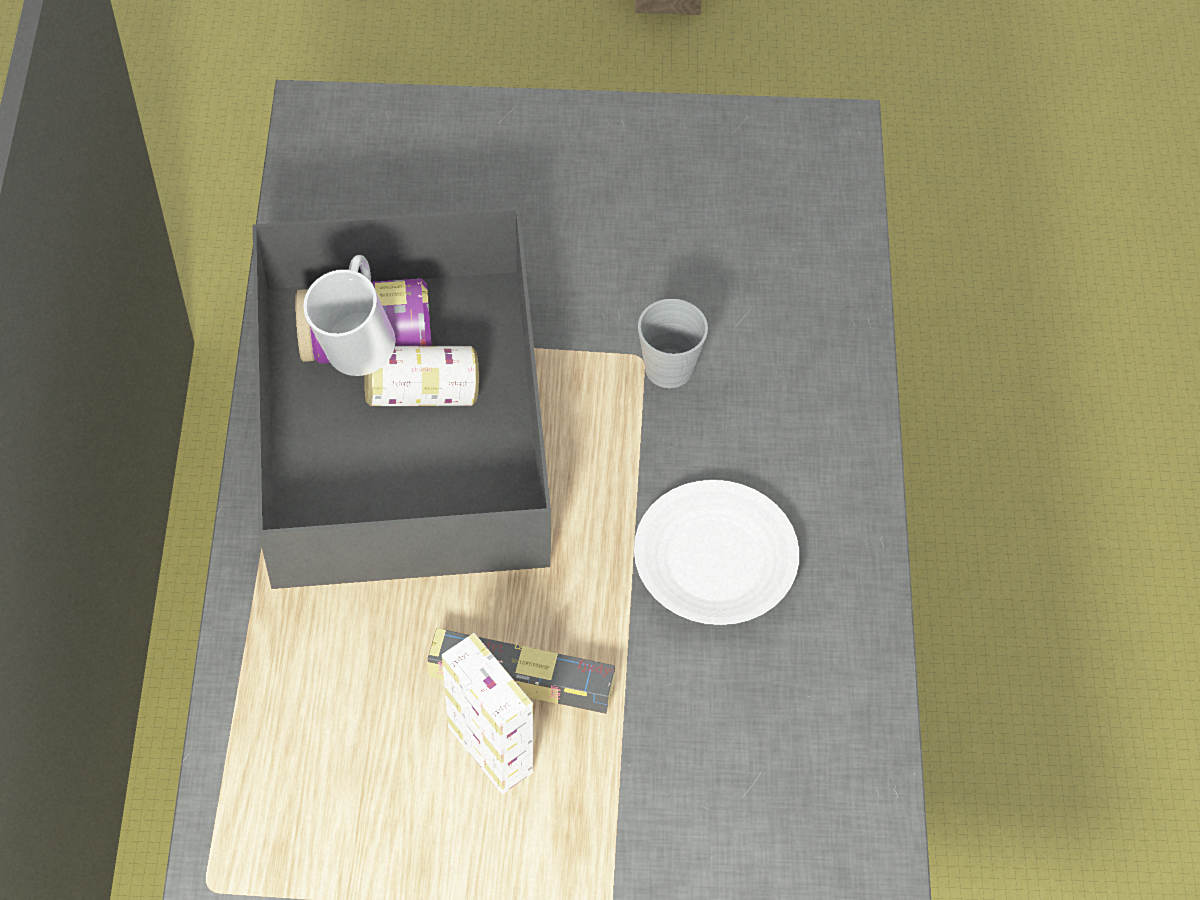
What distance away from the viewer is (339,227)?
234.9 centimetres

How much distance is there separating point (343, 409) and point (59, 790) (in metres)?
0.547

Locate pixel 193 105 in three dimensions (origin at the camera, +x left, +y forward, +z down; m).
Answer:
(0.658, 3.371, -0.558)

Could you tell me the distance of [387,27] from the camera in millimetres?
3472

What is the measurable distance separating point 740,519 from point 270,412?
0.541m

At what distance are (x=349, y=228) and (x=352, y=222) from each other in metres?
0.011

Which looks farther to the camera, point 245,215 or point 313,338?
point 245,215

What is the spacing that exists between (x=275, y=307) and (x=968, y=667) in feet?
3.604

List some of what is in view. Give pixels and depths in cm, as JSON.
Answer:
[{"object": "box", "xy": [539, 672], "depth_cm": 213.6}, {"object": "cup", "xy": [671, 341], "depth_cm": 239.1}]

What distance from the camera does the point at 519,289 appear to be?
2.415 m

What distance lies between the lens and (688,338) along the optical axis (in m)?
2.375

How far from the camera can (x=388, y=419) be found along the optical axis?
234.2cm

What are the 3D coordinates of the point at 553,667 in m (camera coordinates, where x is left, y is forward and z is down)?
(0.048, 2.140, 0.223)

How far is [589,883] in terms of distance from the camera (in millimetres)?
2064

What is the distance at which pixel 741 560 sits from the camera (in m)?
2.257

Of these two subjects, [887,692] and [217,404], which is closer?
[887,692]

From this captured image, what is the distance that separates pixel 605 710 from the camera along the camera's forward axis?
215.3cm

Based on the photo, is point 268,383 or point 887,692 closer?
point 887,692
